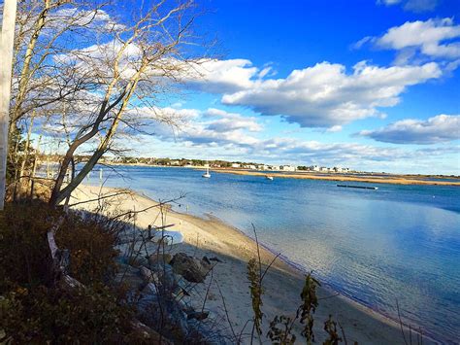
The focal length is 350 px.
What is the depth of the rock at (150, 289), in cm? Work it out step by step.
Opposite edges: (143, 290), (157, 290)
Actual size ≈ 24.5 cm
Size in the image = 157 - 143 = 14 px
Distance = focal length * actual size / size in the image = 350 * 24.5 / 14 = 612.5 cm
